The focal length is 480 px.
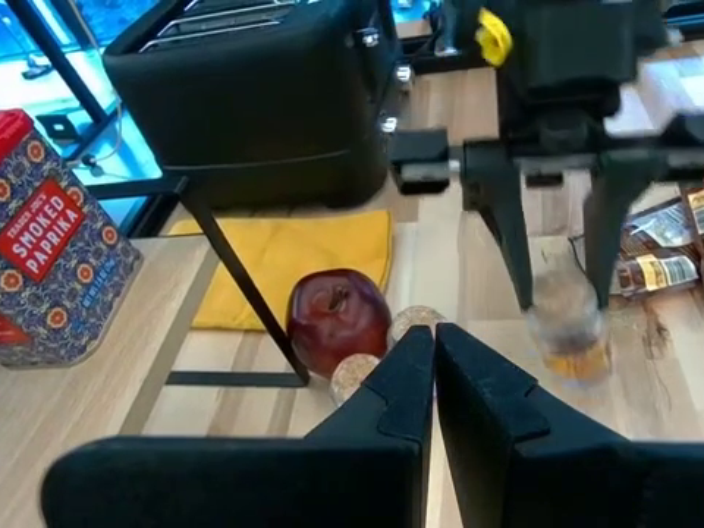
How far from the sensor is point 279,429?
321mm

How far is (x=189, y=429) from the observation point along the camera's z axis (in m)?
0.34

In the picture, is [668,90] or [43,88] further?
[43,88]

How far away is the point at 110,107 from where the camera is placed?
287.1cm

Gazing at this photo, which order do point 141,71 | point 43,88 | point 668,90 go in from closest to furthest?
1. point 141,71
2. point 668,90
3. point 43,88

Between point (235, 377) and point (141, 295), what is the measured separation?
0.503 ft

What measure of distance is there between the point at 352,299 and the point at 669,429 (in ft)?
0.65

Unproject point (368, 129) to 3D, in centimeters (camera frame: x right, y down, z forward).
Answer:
(1.6, -12.1, 43.0)

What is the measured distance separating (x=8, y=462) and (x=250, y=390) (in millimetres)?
180

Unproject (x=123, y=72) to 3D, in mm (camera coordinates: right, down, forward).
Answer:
(-191, -161, 408)

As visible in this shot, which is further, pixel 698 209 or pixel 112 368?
pixel 698 209

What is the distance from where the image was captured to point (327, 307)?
286 mm

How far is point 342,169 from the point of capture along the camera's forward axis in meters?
0.44

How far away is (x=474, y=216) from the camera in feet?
1.36

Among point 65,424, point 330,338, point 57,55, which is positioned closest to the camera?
point 65,424

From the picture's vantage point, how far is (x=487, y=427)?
6.4 cm

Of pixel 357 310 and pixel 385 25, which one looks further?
pixel 385 25

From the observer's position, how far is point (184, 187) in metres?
0.21

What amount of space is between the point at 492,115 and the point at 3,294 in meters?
0.47

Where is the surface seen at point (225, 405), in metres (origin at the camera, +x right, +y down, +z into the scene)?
(-0.091, 0.102, 0.345)

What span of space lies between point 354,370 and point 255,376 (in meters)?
0.11

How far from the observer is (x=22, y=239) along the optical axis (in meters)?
0.18

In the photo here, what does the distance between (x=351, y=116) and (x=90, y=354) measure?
0.939ft
